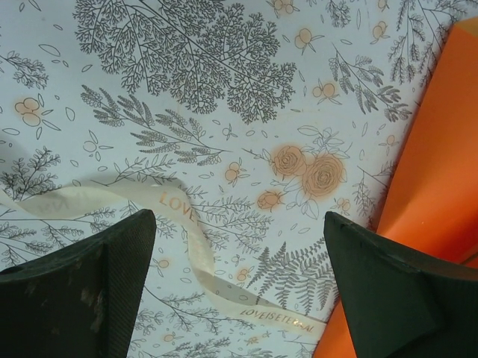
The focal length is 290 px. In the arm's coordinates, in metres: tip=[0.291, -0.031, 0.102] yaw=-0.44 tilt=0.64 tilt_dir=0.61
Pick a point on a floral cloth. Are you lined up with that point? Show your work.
Floral cloth: at (187, 67)
Going straight down, the gripper lands at: (199, 168)
Error right in the picture ≈ -0.007 m
Error up in the picture ≈ 0.075 m
Picture right, in the arm's axes = (cos(yaw), sin(yaw)) = (cos(-0.44), sin(-0.44)) = (0.905, -0.426)
Picture up, in the arm's axes = (-sin(yaw), cos(yaw)) = (0.426, 0.905)
Move = error right * picture right + error up * picture up = -0.007 * (0.905, -0.426) + 0.075 * (0.426, 0.905) = (0.026, 0.071) m
Target = tip + move = (0.291, -0.031) + (0.026, 0.071) = (0.317, 0.040) m
Length of the move = sqrt(0.026^2 + 0.071^2) = 0.076 m
Lined up (within 0.02 m)? 0.076 >= 0.02, so no
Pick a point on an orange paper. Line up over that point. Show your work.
Orange paper: at (437, 165)
Going straight down, the gripper lands at: (199, 168)
Error right in the picture ≈ 0.203 m
Error up in the picture ≈ -0.006 m
Picture right, in the arm's axes = (cos(yaw), sin(yaw)) = (cos(-0.44), sin(-0.44)) = (0.905, -0.426)
Picture up, in the arm's axes = (-sin(yaw), cos(yaw)) = (0.426, 0.905)
Move = error right * picture right + error up * picture up = 0.203 * (0.905, -0.426) + (-0.006) * (0.426, 0.905) = (0.181, -0.092) m
Target = tip + move = (0.291, -0.031) + (0.181, -0.092) = (0.472, -0.123) m
Length of the move = sqrt(0.181^2 + (-0.092)^2) = 0.203 m
Lined up to begin with (within 0.02 m)? 0.203 >= 0.02, so no
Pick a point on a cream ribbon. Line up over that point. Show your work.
Cream ribbon: at (196, 239)
Going straight down, the gripper lands at: (199, 168)
Error right in the picture ≈ -0.006 m
Error up in the picture ≈ -0.066 m
Picture right, in the arm's axes = (cos(yaw), sin(yaw)) = (cos(-0.44), sin(-0.44)) = (0.905, -0.426)
Picture up, in the arm's axes = (-sin(yaw), cos(yaw)) = (0.426, 0.905)
Move = error right * picture right + error up * picture up = -0.006 * (0.905, -0.426) + (-0.066) * (0.426, 0.905) = (-0.034, -0.057) m
Target = tip + move = (0.291, -0.031) + (-0.034, -0.057) = (0.257, -0.088) m
Length of the move = sqrt((-0.034)^2 + (-0.057)^2) = 0.066 m
Lined up to begin with (within 0.02 m)? 0.066 >= 0.02, so no
